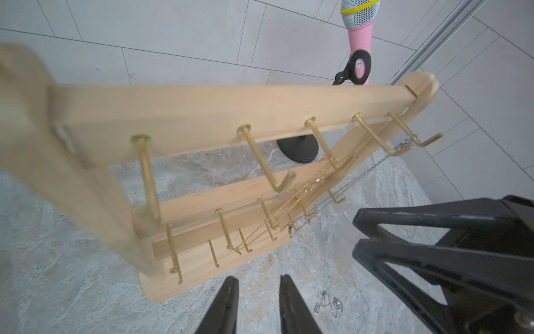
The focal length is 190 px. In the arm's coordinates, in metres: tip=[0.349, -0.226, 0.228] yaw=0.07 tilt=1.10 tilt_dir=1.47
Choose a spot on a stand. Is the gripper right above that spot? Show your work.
Stand: at (231, 107)
Where the gripper would land: (212, 302)
Offset right in the image ≈ -0.030 m (measured in the arm's xy plane; from this camera angle, the point appears right of the landing spot)
Offset up in the image ≈ 0.049 m
Image right, in the arm's axes = (cos(yaw), sin(yaw)) = (cos(0.07), sin(0.07)) = (0.998, 0.070)
Image up, in the arm's axes = (-sin(yaw), cos(yaw)) = (-0.070, 0.998)
Move = offset right × image right + offset up × image up = -0.030 × (0.998, 0.070) + 0.049 × (-0.070, 0.998) = (-0.033, 0.047) m
Target = tip + move = (0.349, -0.226) + (-0.033, 0.047) = (0.316, -0.179) m
Distance to move = √((-0.033)² + 0.047²) = 0.057 m
Lined up (within 0.02 m)? 0.057 ≥ 0.02, so no
